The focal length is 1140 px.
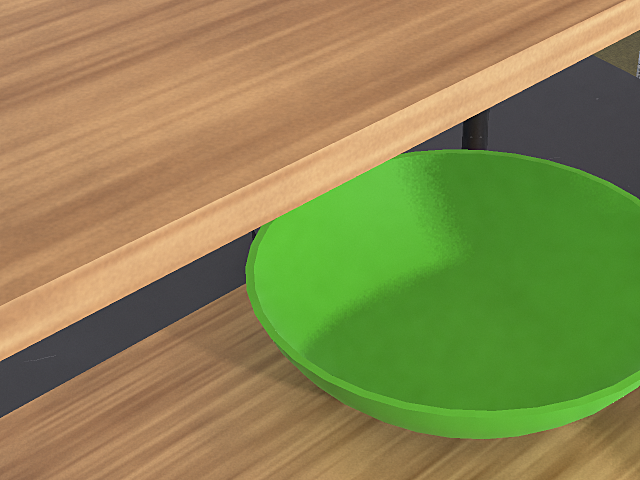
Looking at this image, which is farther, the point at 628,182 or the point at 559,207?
the point at 628,182

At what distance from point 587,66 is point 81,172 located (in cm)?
94.1

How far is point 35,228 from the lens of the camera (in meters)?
0.161

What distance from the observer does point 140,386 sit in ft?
1.369

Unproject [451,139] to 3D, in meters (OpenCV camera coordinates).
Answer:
(0.110, -0.084, 0.954)

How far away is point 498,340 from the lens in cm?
42.6

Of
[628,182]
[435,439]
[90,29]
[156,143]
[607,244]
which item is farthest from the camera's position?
[628,182]

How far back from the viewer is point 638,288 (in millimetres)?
418

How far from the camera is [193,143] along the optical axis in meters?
0.179

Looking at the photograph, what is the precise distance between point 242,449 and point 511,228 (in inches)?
5.81

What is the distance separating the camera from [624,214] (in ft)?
1.425

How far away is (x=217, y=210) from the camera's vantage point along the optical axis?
16.7cm

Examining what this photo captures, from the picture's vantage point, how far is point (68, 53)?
20.8 cm

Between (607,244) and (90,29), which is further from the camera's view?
(607,244)

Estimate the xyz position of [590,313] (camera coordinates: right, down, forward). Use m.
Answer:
(0.102, 0.028, 0.429)

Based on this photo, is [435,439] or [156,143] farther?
[435,439]

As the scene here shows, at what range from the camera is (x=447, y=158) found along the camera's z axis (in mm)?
465

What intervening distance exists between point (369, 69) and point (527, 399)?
0.746 feet

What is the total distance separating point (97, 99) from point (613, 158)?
30.71 inches

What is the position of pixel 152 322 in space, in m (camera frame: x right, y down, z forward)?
(-0.113, 0.056, 0.766)

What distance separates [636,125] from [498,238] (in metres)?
0.548

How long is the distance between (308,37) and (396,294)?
24.9cm

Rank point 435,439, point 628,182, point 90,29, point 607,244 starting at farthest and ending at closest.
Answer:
point 628,182
point 607,244
point 435,439
point 90,29
